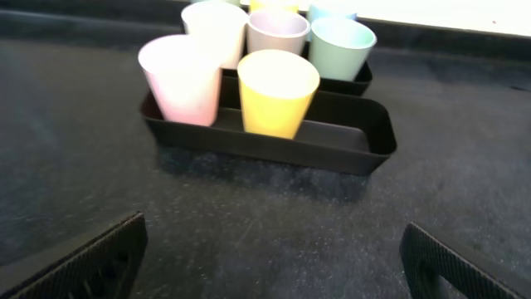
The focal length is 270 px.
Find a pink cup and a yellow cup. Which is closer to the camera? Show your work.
Pink cup: at (196, 78), depth ≈ 25.4 cm
Yellow cup: at (277, 75), depth ≈ 29.0 cm
Depths: 25.4 < 29.0
Answer: pink cup
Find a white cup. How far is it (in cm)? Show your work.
Location: (214, 19)
Endpoints: (185, 28), (243, 38)
Span in the image = √((243 − 185)² + (38 − 28)²) = 59 px
Physical span ≈ 7.1 cm
Depth = focal length × physical span ÷ span in the image = 270 × 7.1 ÷ 59 = 32.5 cm
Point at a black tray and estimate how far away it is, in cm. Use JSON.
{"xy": [354, 120], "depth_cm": 34.3}
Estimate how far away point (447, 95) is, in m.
0.432
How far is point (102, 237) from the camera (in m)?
0.075
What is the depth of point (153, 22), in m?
0.484
